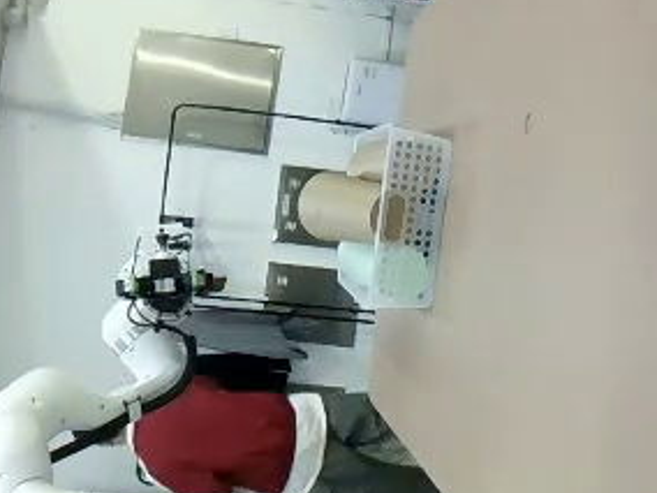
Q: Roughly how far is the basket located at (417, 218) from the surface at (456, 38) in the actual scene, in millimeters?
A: 220 millimeters.
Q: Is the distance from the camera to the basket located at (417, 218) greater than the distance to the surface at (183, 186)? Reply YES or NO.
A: NO.
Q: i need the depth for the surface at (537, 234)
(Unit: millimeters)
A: 636 millimeters.
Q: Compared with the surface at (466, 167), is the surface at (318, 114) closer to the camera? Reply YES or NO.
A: NO.
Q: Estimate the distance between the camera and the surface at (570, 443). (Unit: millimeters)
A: 521 millimeters.
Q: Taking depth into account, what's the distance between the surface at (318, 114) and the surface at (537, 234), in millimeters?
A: 3754 millimeters.
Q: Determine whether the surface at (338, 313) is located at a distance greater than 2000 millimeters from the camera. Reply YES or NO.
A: YES.
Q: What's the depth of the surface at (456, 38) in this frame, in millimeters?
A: 964 millimeters.
